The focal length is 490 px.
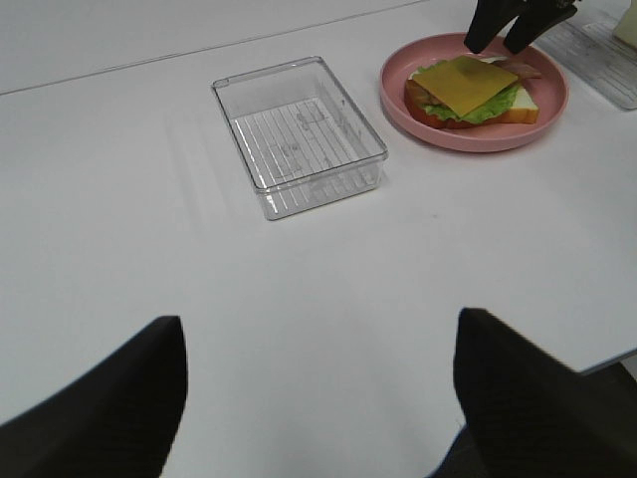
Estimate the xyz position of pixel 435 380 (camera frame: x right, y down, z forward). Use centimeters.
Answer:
(8.8, 12.1, 36.5)

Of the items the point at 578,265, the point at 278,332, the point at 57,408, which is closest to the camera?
the point at 57,408

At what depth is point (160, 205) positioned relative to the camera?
0.495 meters

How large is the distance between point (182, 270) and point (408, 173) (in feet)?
0.806

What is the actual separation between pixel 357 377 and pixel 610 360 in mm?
190

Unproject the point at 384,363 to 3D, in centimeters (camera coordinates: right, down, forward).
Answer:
(5.2, 11.2, 37.5)

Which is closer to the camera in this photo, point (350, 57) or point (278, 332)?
point (278, 332)

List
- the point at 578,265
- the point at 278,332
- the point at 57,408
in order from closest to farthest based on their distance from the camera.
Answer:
the point at 57,408 → the point at 278,332 → the point at 578,265

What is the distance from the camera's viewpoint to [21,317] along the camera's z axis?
0.416 meters

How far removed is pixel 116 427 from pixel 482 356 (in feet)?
0.234

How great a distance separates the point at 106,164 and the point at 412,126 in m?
0.335

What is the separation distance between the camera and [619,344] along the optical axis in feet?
1.243

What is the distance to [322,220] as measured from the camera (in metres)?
0.474

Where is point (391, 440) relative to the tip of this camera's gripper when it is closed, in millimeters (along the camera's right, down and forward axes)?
(51, 121, 218)

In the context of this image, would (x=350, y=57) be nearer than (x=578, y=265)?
No

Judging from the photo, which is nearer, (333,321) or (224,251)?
(333,321)

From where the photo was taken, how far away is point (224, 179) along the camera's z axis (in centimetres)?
51.7

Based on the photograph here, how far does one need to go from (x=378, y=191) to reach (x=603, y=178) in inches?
8.83

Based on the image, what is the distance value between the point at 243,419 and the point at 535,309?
0.805 feet

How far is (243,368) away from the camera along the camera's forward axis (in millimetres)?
377

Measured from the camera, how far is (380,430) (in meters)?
0.344

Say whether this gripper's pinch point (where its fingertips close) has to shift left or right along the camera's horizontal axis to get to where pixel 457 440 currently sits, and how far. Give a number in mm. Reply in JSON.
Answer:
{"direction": "right", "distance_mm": 97}

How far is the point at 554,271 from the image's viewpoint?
0.425 meters

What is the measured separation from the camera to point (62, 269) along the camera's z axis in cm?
44.7

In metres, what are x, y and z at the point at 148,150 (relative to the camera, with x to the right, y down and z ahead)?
(-0.188, -0.074, 0.551)

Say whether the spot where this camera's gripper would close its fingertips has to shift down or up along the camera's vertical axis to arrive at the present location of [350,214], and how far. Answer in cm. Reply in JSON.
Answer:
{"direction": "up", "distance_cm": 3.4}

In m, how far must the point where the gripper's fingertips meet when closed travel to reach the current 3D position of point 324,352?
0.273
